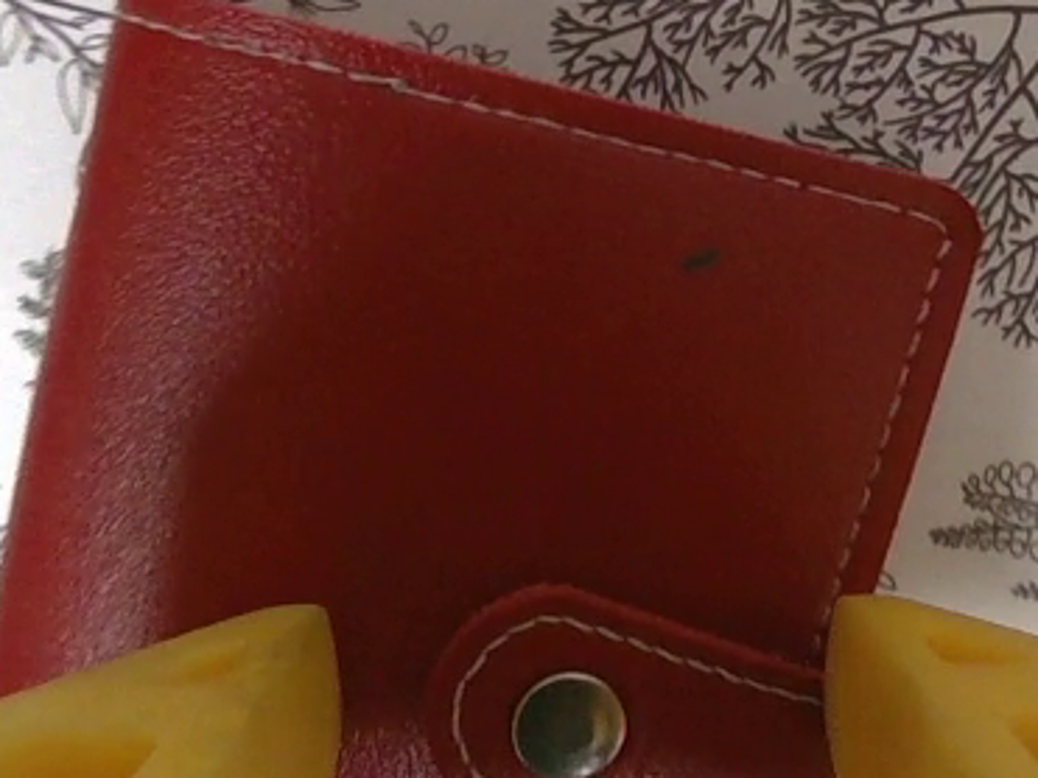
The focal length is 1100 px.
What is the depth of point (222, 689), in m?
0.075
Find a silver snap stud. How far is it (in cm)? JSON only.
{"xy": [569, 726], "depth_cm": 9.2}
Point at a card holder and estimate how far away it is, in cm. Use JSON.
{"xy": [479, 376], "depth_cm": 9.1}
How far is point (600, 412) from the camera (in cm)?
9.1
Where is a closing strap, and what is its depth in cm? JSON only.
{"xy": [675, 670], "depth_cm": 9.3}
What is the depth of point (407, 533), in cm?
9.2
